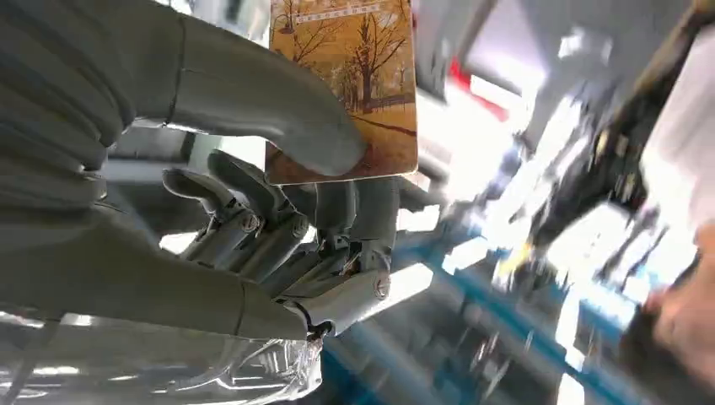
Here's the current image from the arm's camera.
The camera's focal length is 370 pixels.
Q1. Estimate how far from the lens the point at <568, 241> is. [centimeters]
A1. The point at <568, 241> sits about 177.6 cm away.

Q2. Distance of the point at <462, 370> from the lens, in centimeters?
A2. The point at <462, 370> sits about 201.2 cm away.

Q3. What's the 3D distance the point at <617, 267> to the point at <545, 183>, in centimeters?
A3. It comes to 53.8 cm.

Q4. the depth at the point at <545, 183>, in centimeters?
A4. The point at <545, 183> sits about 176.8 cm away.

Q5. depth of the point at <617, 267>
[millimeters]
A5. Around 1753 mm.

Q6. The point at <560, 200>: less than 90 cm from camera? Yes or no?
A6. No

